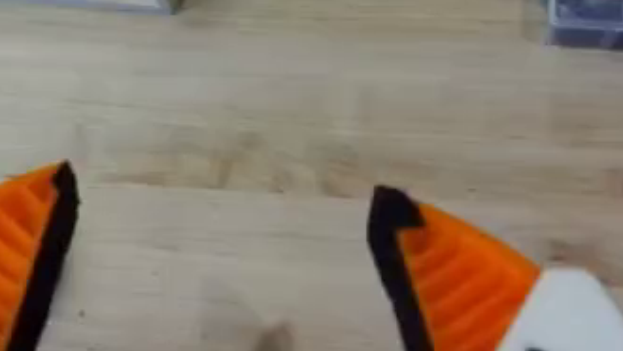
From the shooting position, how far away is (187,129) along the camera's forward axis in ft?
1.606

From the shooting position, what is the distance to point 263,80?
50.4 centimetres

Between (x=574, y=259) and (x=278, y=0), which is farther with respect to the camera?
(x=278, y=0)

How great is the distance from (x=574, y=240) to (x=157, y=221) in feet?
0.865

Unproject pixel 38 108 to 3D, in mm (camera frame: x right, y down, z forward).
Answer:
(-206, -51, 500)

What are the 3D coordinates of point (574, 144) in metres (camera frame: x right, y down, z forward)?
(0.169, -0.021, 0.477)

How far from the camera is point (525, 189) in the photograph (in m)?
0.465

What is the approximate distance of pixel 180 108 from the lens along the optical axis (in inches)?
19.55

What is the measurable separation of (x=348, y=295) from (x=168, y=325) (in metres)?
0.114

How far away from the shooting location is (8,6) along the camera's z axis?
1.778 ft

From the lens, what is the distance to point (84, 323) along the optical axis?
0.433 m

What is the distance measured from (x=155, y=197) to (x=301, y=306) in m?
0.124

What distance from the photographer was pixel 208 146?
1.586ft

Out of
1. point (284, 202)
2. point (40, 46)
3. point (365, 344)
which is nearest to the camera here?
point (365, 344)

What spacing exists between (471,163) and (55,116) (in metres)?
0.298

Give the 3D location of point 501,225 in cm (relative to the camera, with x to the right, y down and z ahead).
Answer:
(11.7, 3.1, 45.6)

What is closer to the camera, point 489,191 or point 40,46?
point 489,191

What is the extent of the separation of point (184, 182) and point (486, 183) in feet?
0.654

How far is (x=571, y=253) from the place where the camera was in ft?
1.469

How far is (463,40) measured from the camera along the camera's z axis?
20.17 inches

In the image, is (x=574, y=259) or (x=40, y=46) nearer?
(x=574, y=259)

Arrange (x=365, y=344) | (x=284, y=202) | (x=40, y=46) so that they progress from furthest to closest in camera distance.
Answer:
(x=40, y=46), (x=284, y=202), (x=365, y=344)

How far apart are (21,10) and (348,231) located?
323mm
